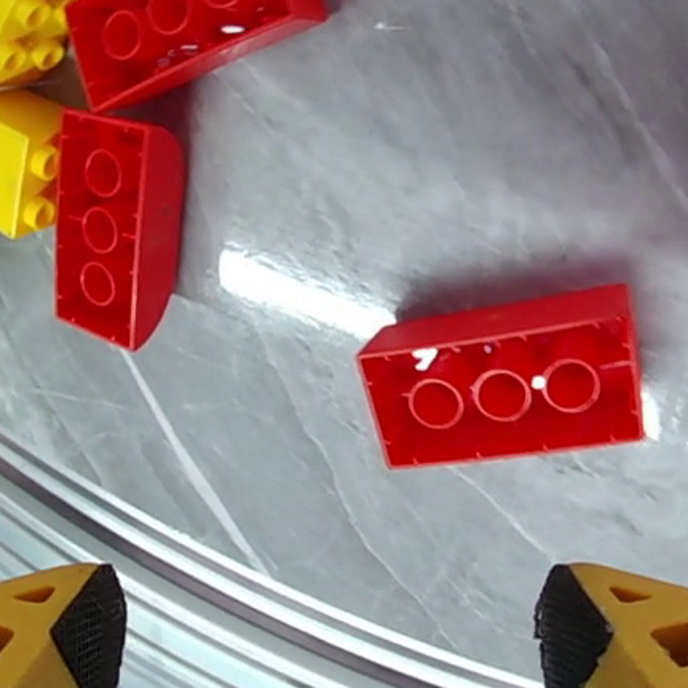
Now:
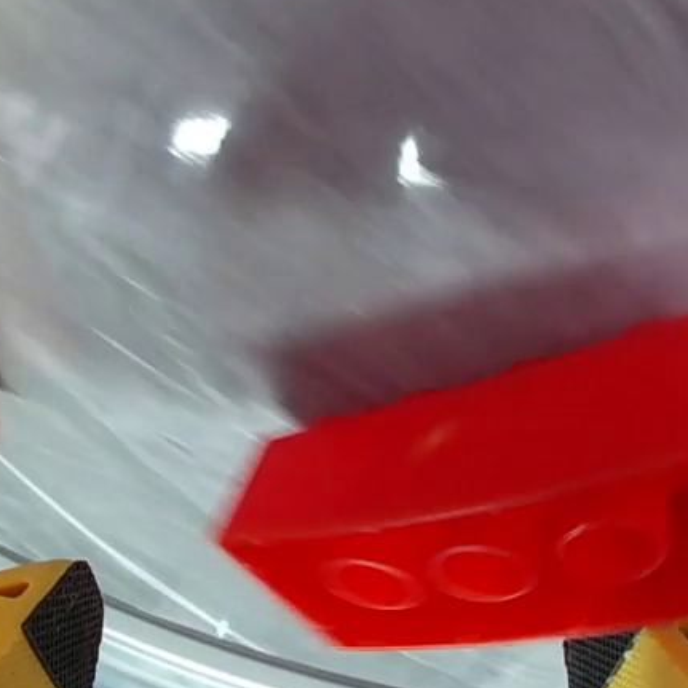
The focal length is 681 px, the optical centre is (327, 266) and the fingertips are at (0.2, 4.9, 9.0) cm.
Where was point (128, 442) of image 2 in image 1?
[263, 339]
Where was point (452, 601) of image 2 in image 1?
[481, 419]
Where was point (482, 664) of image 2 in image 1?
[448, 586]
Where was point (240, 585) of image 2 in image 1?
[289, 488]
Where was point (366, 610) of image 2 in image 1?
[424, 428]
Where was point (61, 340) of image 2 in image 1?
[252, 254]
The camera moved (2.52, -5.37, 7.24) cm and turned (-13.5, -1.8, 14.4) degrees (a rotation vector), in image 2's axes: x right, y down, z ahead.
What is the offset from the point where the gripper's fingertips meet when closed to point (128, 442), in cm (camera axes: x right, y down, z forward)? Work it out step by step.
Match in image 1: (263, 339)
Lens distortion: small
Corrected for the turn = (263, 339) rotated by (13.5, 1.8, -14.4) degrees = (284, 190)
Parallax in y = 190 - 442 = -252 px
Pixels from centre = 190 - 266 = -76 px
Depth = (focal length * move down - pixels from centre * move ahead) / parallax = (681 * (-5.37) - (-76) * 7.24) / (-252) = (-3656.97 - (-550.24)) / (-252) = -3106.73 / (-252) = 12.3 cm
Right of the camera ~ -3.8 cm
Down from the camera ~ 3.4 cm
From the fingertips = (right, down, depth) - fingertips = (-3.8, 3.4, 12.3) - (0.2, 4.9, 9.0) = (-4.0, -1.5, 3.3) cm
Between the fingers? no
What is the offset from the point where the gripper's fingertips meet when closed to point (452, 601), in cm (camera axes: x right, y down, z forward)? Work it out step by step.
Match in image 1: (481, 419)
Lens distortion: too large to triangulate
Estimated depth ~ 7.6 cm
Right of the camera ~ 1.6 cm
Down from the camera ~ 4.2 cm
From the fingertips = (right, down, depth) - fingertips = (1.6, 4.2, 7.6) - (0.2, 4.9, 9.0) = (1.4, -0.7, -1.4) cm
Between the fingers? maybe
